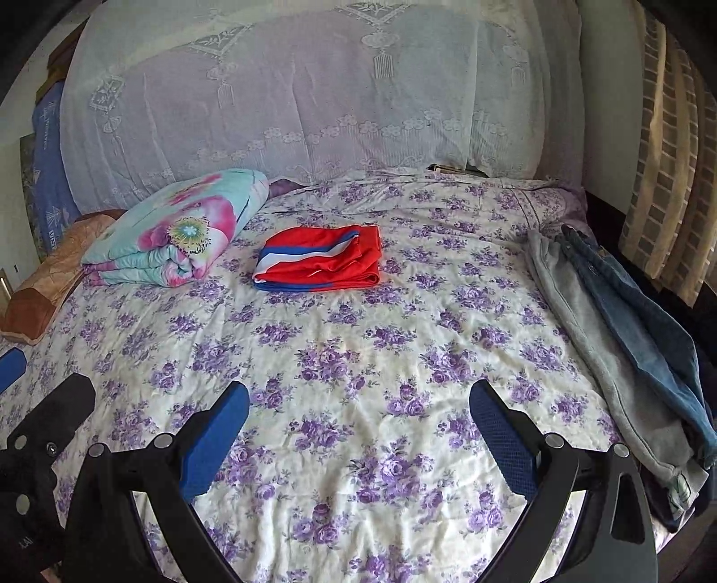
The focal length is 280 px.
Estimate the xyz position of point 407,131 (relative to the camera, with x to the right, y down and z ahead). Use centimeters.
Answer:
(12.4, -45.6, 61.0)

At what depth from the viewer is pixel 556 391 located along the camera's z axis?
0.947 feet

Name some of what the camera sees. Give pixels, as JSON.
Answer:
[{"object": "curtain", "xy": [672, 179]}]

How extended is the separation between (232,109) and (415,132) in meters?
0.52

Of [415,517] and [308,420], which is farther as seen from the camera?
[308,420]

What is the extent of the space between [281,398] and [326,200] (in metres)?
0.55

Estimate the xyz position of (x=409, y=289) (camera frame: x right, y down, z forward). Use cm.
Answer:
(8.3, -2.8, 45.8)

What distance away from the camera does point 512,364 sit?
33.0cm

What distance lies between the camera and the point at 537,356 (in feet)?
1.11

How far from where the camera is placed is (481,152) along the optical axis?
2.086ft

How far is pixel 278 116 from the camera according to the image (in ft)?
2.01

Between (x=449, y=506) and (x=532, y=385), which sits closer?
(x=449, y=506)

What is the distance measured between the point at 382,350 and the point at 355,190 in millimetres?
489

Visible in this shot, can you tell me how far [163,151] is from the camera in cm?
61.1

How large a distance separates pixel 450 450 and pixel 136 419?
36.7 centimetres

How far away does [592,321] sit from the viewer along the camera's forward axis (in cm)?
36.3

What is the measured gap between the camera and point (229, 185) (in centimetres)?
59.5

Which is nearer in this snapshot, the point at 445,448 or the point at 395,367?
the point at 445,448
